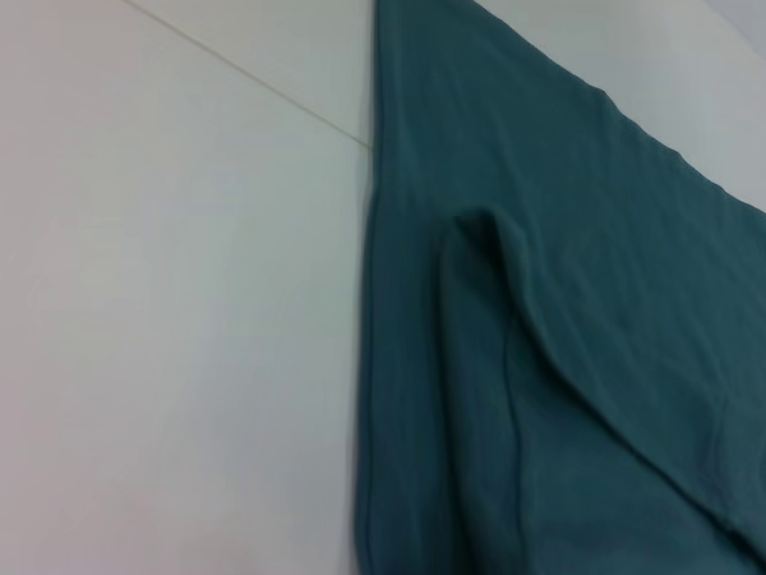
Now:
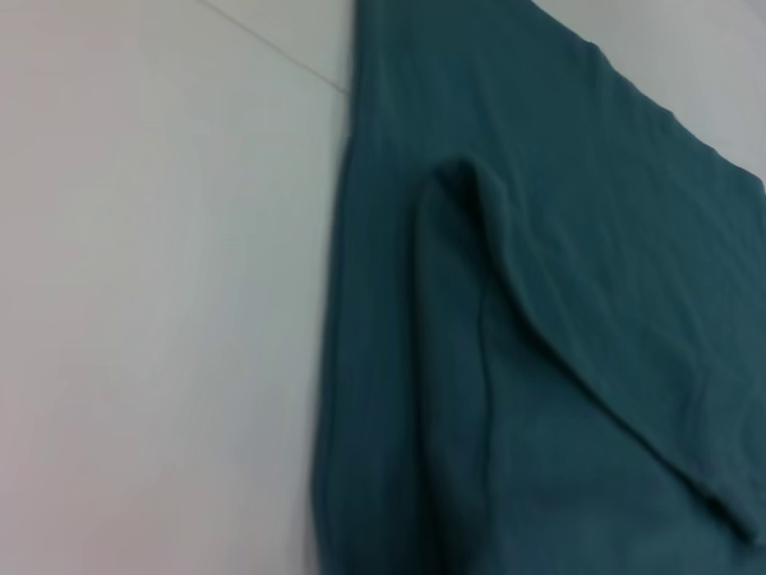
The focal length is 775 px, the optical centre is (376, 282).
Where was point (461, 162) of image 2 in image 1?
[482, 213]
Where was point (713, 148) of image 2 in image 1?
[719, 186]
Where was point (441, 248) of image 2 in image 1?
[465, 294]
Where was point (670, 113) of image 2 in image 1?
[677, 153]
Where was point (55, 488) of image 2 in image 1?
[119, 536]
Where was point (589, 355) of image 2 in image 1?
[610, 394]
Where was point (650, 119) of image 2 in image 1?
[657, 159]
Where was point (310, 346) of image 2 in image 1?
[346, 393]
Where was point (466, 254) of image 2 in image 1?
[489, 299]
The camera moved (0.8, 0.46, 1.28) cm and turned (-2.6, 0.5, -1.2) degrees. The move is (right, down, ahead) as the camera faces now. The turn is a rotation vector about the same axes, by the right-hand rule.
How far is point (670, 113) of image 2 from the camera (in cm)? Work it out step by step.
Match in image 1: (677, 153)
Lens distortion: small
Corrected for the turn = (677, 153) rotated by (2.6, -0.5, 1.2) degrees = (675, 123)
Disparity in y = 123 - 113 = 10 px
Pixels from centre = 123 - 282 = -159 px
Depth = (focal length * move down - pixels from centre * move ahead) / disparity = (775 * 0.46 - (-159) * 1.28) / 10 = (356.5 - (-203.52)) / 10 = 560.02 / 10 = 56.0 cm
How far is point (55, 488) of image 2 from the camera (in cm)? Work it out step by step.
Match in image 1: (119, 536)
Lens distortion: small
Corrected for the turn = (119, 536) rotated by (2.6, -0.5, 1.2) degrees = (110, 493)
Disparity in x = 110 - 55 = 55 px
Pixels from centre = 110 - 376 = -266 px
Depth = (focal length * move right - pixels from centre * move ahead) / disparity = (775 * 0.8 - (-266) * 1.28) / 55 = (620 - (-340.48)) / 55 = 960.48 / 55 = 17.5 cm
